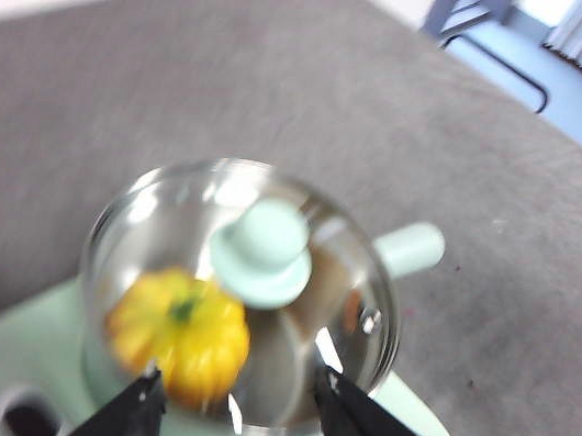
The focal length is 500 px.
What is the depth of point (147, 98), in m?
0.533
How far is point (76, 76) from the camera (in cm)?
52.4
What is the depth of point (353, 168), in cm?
55.3
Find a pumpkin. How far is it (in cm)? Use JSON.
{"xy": [180, 331], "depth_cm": 25.9}
